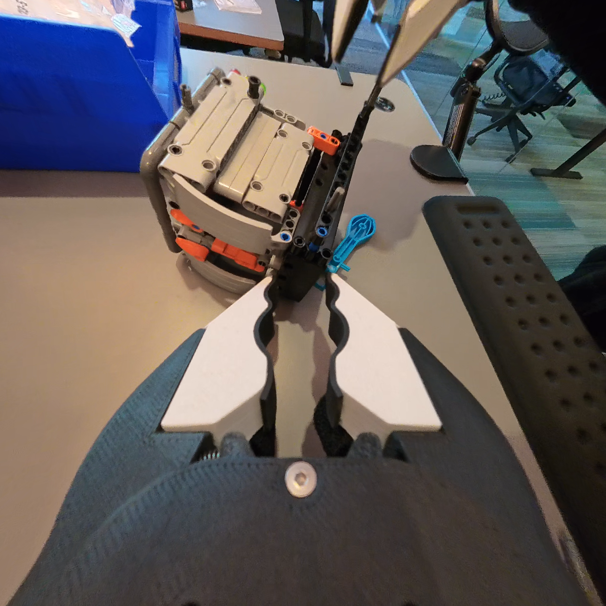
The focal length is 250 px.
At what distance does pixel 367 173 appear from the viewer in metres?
0.294

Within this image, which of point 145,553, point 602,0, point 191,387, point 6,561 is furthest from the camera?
point 602,0

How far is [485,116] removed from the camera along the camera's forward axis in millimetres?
2505

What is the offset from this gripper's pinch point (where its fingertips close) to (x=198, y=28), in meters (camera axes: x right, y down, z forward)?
(-0.422, -1.089, 0.873)

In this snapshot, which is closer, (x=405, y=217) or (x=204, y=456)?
(x=204, y=456)

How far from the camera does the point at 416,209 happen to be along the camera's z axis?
283 mm

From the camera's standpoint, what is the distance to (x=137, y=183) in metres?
0.228

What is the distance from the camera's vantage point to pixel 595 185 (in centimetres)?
232.7

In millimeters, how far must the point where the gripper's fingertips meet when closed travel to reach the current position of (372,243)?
127

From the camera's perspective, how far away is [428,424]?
0.205ft

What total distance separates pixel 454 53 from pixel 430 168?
4148 millimetres

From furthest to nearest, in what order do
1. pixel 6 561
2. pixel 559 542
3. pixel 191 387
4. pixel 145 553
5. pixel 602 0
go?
1. pixel 602 0
2. pixel 559 542
3. pixel 6 561
4. pixel 191 387
5. pixel 145 553

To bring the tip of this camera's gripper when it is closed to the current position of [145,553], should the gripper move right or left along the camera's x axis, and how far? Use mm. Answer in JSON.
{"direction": "left", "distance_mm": 25}

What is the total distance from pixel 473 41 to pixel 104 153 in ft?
15.828

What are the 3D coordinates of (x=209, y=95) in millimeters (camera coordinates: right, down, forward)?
(-52, -115, 141)

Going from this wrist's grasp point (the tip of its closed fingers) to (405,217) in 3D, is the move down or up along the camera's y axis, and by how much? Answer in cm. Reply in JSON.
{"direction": "up", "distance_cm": 7.6}

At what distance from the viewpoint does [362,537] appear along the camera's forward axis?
0.042 m

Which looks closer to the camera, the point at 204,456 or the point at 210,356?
the point at 204,456

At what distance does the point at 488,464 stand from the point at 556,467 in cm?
20.4

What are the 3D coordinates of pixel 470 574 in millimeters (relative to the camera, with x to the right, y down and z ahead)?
(25, 41, 39)

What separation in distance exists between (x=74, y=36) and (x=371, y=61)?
332.0cm

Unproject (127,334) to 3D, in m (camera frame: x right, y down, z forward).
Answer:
(-0.120, 0.021, 0.174)

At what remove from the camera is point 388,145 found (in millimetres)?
325

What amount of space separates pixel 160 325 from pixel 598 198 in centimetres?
352.6

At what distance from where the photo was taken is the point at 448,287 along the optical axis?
24.5cm

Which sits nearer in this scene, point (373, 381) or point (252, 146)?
point (373, 381)

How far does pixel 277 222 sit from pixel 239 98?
7.8 cm
